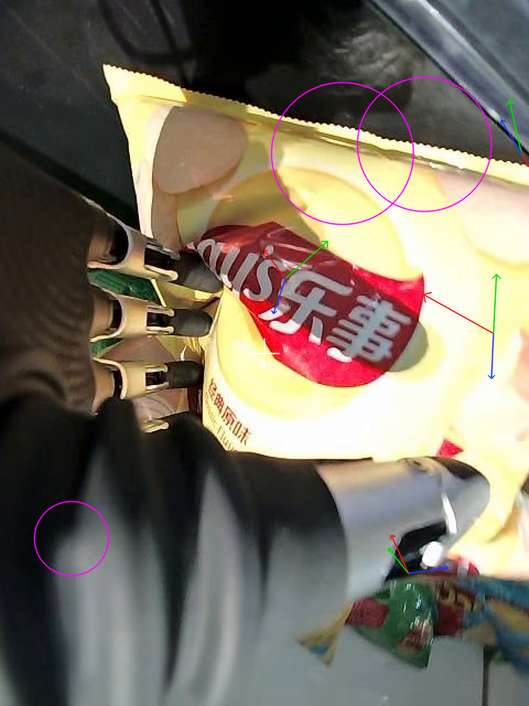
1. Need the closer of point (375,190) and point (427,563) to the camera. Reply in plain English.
point (427,563)
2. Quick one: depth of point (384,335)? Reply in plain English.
Close to 11.6cm.
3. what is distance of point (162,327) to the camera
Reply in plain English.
I'd say 14.9cm.
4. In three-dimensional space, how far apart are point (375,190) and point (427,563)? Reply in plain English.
I get 11.0cm.
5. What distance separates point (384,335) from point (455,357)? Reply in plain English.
approx 3.0cm
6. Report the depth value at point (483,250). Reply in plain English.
Depth: 11.9cm.
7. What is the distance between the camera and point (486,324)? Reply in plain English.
Maybe 12.3cm.
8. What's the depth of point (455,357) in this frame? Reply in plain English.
I'd say 12.4cm.
